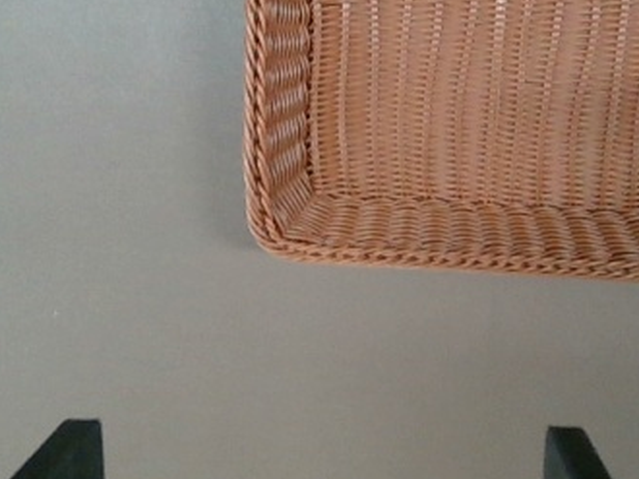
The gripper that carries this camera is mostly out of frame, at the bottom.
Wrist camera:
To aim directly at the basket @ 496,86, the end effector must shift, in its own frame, up.
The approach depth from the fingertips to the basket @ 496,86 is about 40.0 centimeters.
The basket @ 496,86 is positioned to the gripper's right.
